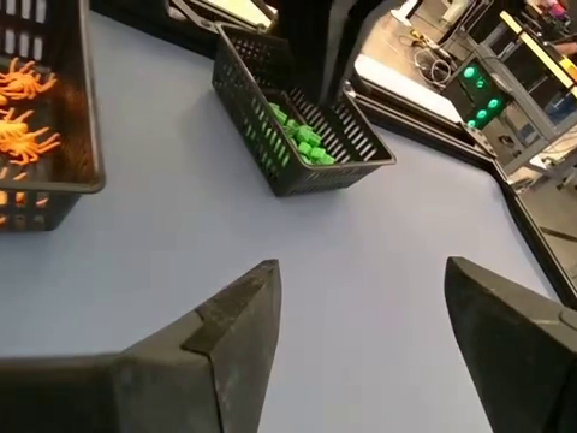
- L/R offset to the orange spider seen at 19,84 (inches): left 7.5
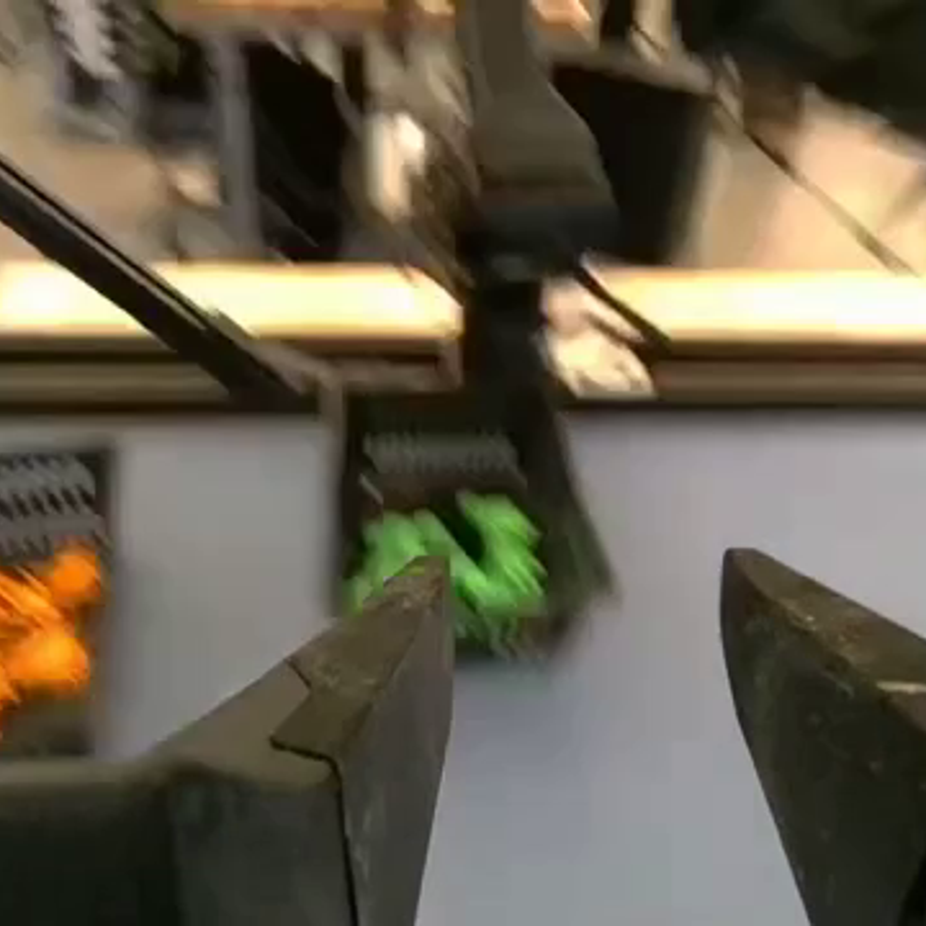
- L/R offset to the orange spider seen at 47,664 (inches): left 7.5
